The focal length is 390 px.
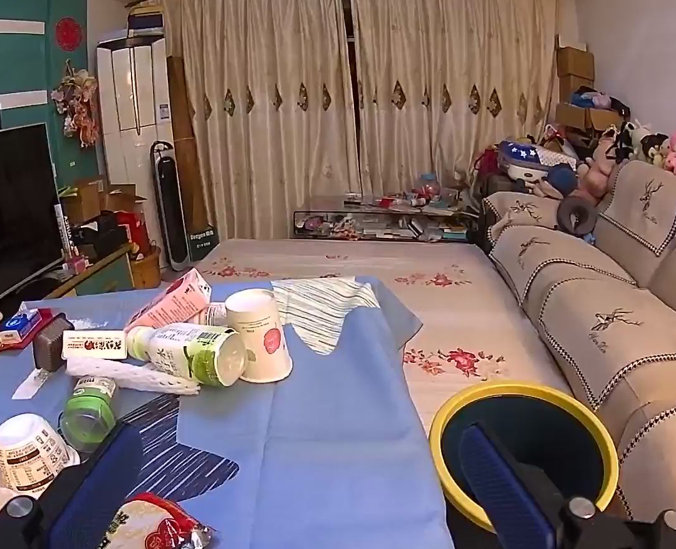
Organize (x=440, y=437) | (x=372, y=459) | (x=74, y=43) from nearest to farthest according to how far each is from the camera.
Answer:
(x=372, y=459)
(x=440, y=437)
(x=74, y=43)

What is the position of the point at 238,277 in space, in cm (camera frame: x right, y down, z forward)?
(-54.0, 0.9, 205.3)

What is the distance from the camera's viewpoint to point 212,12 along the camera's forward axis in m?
2.397

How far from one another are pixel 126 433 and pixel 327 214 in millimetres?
2747

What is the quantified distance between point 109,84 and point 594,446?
9.761ft

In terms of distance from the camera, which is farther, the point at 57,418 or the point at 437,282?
the point at 437,282

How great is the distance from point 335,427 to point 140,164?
2.636 metres

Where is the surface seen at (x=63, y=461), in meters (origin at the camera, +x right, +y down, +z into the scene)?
(-0.242, 0.161, 0.248)

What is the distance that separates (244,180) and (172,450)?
2792mm

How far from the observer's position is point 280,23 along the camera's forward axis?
7.964ft

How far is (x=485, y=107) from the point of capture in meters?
2.512

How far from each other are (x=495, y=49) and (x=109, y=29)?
2.797 m

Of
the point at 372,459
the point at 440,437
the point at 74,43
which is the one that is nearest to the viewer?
the point at 372,459

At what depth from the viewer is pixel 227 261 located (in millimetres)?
2310

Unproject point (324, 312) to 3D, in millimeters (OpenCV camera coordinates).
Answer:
(-19, 51, 519)

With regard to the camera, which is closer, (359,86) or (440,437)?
(440,437)

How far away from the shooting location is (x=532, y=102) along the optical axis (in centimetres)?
243.6

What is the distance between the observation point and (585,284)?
1.230 metres

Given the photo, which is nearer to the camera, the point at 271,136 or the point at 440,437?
the point at 440,437

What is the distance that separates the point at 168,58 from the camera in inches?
93.74

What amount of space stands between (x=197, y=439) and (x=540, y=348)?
4.599ft

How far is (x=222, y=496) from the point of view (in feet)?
0.857

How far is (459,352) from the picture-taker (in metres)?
1.353
